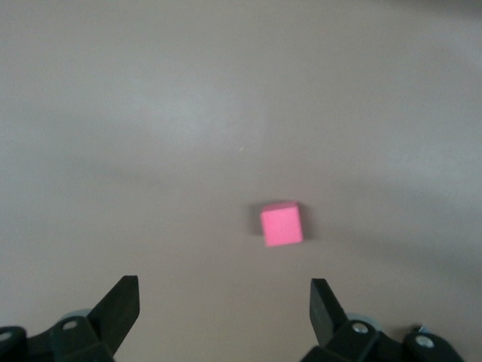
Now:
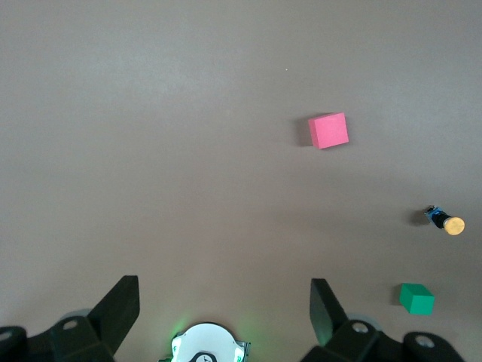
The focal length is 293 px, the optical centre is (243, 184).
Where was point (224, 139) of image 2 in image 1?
[171, 219]
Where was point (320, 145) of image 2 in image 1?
[268, 242]
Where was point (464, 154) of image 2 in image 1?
[461, 266]
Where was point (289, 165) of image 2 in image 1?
[241, 255]
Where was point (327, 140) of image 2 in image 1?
[277, 237]
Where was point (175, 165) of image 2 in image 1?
[119, 240]
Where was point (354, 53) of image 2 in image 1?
[319, 135]
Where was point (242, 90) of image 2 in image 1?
[192, 168]
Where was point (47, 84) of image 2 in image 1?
[5, 146]
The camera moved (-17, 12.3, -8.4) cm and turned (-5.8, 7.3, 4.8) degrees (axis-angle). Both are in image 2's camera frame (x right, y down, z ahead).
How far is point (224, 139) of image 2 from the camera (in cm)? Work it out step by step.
In image 1: (171, 219)
Lens distortion: small
Without the rotation = (171, 219) rotated by (5.8, -7.3, -4.8) degrees = (133, 198)
Shift in x = 133 - 224 = -91 px
Pixels from centre = 133 - 243 = -110 px
Depth = (focal length * move right - pixels from centre * move ahead) / shift = (293 * (-17) - (-110) * (-8.4)) / (-91) = (-4981 - 924) / (-91) = -5905 / (-91) = 64.9 cm
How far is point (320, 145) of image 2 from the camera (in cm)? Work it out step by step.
In image 1: (268, 242)
Lens distortion: small
Without the rotation = (268, 242) rotated by (5.8, -7.3, -4.8) degrees = (234, 211)
Shift in x = 234 - 320 = -86 px
Pixels from centre = 234 - 243 = -9 px
Depth = (focal length * move right - pixels from centre * move ahead) / shift = (293 * (-17) - (-9) * (-8.4)) / (-86) = (-4981 - 75.6) / (-86) = -5056.6 / (-86) = 58.8 cm
